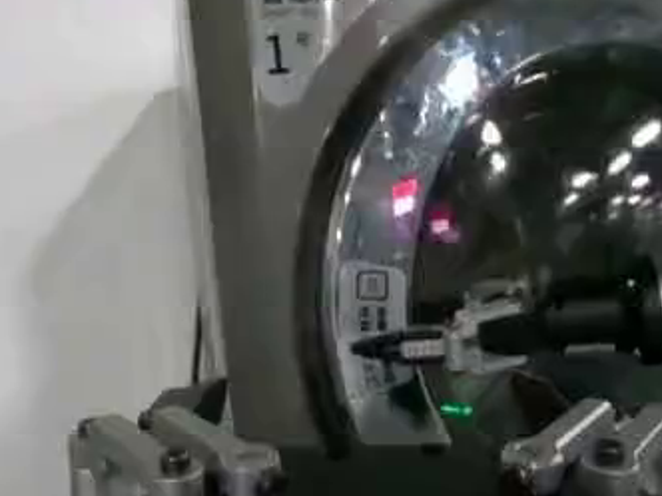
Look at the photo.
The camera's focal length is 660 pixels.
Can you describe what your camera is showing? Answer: A gripper is in front of a grey machine with a round, dark, glossy door framed in shiny metal, while another robotic gripper reaches in from the right towards a label on the door's rim.
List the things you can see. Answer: Grey machine, round dark door, stickers, robotic grippers, white wall
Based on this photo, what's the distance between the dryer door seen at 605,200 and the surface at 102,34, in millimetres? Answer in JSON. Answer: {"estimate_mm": 1012}
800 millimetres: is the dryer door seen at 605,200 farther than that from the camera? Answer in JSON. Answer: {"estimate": false}
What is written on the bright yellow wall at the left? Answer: The wall at the left is white, not yellow, and no writing can be seen on it.
